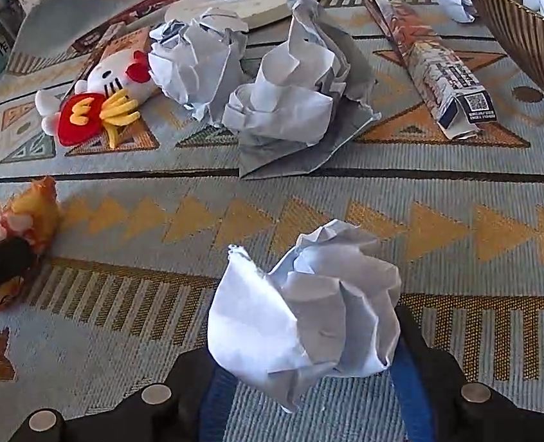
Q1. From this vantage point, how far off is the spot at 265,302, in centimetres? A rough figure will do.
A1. I'd estimate 9 cm.

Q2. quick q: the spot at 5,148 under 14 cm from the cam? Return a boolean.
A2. False

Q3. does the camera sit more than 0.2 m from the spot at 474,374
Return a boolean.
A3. False

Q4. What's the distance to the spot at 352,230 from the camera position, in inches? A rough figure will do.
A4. Close to 4 in.

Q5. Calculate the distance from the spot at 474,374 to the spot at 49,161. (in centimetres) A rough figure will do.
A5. About 29 cm apart.

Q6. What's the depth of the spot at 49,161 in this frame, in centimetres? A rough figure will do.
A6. About 26 cm.

